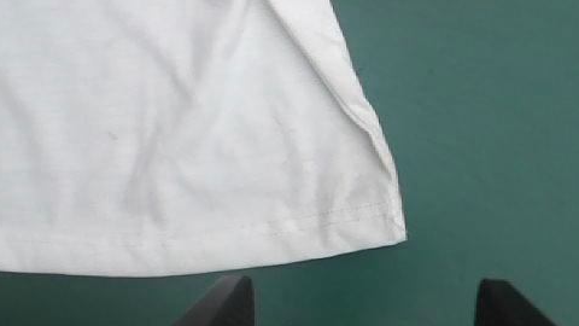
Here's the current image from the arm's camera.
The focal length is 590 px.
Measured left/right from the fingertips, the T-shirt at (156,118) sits 0.101 m to the left.
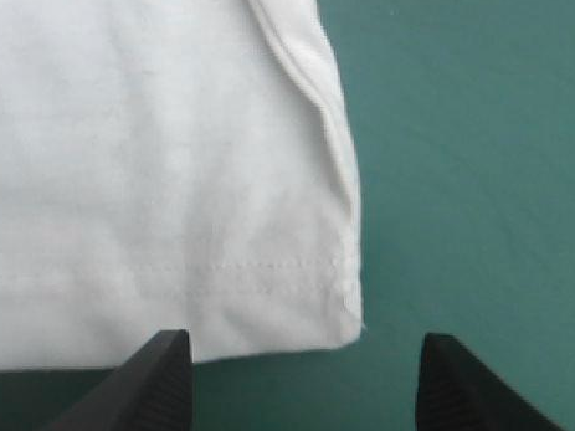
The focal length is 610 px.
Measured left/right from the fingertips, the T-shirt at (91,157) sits 0.048 m to the left.
